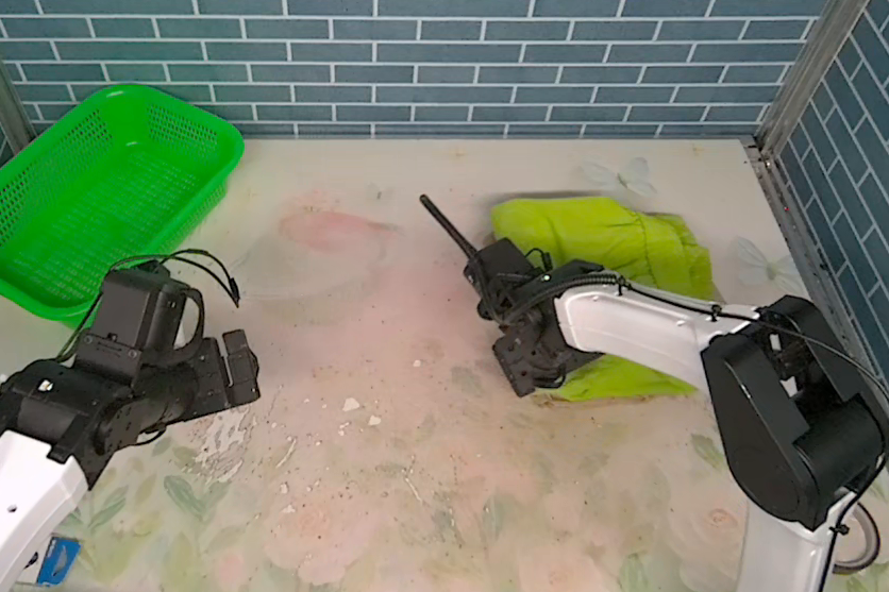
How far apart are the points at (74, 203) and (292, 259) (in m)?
0.342
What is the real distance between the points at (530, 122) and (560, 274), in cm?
59.4
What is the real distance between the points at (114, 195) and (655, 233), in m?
0.778
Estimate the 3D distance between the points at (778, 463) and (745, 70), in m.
0.844
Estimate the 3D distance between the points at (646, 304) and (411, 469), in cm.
39.6
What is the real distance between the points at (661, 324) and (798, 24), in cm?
74.5
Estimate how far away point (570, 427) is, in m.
0.938
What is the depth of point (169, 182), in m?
1.203
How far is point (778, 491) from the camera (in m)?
0.518
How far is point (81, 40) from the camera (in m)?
1.148
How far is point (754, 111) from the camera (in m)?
1.251
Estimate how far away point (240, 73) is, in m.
1.193
